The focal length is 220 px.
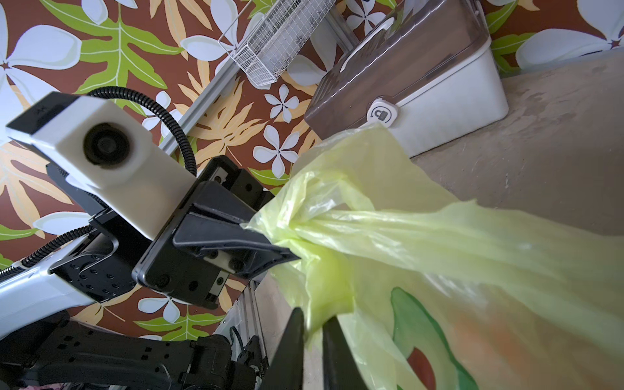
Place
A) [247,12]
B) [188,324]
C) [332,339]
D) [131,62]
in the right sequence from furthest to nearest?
[188,324] → [247,12] → [131,62] → [332,339]

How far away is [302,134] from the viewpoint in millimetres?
684

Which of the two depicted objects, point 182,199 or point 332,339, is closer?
point 332,339

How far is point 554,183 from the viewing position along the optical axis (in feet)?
0.89

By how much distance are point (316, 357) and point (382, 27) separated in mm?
570

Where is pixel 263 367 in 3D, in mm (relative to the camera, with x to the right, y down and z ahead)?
(-100, 337, 457)

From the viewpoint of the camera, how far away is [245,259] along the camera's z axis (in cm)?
16.4

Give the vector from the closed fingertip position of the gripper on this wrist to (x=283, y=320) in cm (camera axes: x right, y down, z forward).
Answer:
(-6.3, 21.6, 40.1)

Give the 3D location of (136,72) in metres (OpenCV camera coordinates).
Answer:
(-0.400, -0.261, 0.501)

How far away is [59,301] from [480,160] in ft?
1.98

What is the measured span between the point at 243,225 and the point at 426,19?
13.91 inches

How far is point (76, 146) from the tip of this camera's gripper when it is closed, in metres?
0.12

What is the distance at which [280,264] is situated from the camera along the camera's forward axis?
0.508ft

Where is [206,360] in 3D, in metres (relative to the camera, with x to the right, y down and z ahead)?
(-0.179, 0.267, 0.375)

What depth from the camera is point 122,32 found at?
0.48 m

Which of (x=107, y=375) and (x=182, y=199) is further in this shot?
(x=107, y=375)

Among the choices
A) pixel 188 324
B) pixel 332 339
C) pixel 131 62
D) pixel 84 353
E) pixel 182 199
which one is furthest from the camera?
pixel 188 324

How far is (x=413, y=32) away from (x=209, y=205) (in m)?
0.35

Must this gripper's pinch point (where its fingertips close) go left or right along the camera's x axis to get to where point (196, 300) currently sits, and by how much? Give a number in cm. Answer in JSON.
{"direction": "left", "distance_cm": 8.3}

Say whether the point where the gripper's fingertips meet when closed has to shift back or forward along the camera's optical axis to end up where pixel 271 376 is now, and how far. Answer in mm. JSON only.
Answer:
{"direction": "back", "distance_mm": 35}

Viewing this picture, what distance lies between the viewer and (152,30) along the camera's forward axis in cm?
49.6

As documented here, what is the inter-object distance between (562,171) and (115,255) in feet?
1.66

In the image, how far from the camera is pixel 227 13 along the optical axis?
54.3cm

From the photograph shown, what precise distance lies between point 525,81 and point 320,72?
476 mm

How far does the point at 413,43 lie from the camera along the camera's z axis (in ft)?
1.05

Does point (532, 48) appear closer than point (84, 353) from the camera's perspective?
No

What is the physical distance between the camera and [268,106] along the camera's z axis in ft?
2.06
